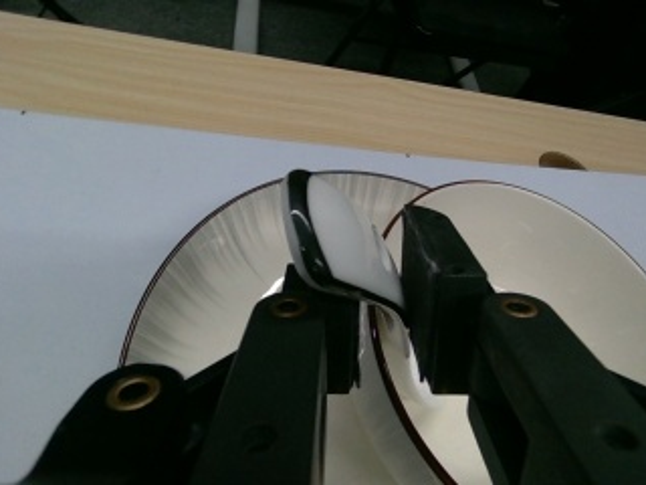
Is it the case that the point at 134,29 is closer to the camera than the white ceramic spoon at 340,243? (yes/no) No
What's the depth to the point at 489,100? ~35.1 cm
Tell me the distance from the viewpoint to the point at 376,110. ~30.8 cm
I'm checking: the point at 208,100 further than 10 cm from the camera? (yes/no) Yes
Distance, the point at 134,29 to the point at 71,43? ~113.0 cm
